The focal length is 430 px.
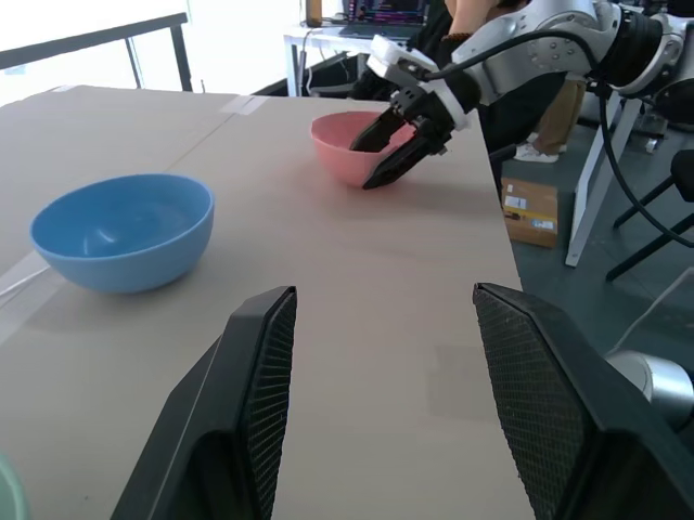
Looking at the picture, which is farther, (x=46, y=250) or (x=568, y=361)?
(x=46, y=250)

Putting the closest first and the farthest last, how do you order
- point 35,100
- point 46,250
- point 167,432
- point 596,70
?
point 167,432 < point 46,250 < point 596,70 < point 35,100

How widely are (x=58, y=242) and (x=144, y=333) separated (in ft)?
0.380

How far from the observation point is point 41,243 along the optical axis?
0.321 meters

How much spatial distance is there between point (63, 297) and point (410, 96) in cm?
35.3

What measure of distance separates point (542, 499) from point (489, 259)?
32.7cm

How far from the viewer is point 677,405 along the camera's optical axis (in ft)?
1.093

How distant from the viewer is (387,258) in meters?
0.379

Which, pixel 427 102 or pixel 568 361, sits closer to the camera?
pixel 568 361

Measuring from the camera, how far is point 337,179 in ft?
1.628

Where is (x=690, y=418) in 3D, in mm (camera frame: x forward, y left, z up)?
(330, -268, -124)

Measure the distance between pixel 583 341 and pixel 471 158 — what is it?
514 mm

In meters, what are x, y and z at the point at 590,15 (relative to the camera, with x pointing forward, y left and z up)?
(0.345, -0.199, 0.203)

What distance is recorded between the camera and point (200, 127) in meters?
0.648

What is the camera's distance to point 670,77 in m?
0.365

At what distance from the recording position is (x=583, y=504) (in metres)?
0.063

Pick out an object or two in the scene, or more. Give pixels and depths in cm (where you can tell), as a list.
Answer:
- cardboard box (528, 200)
- pink bowl (344, 148)
- blue bowl (121, 230): 38.6 cm

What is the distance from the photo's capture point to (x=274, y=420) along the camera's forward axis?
73mm
